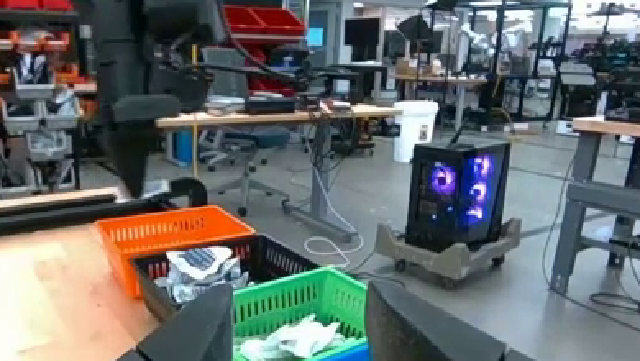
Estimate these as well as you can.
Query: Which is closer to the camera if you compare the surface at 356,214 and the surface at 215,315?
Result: surface at 215,315
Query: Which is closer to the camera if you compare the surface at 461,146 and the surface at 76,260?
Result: surface at 76,260
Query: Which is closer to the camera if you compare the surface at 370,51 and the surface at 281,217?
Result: surface at 281,217
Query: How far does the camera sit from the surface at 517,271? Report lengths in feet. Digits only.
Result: 8.6
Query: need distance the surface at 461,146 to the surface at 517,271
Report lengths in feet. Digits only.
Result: 2.3
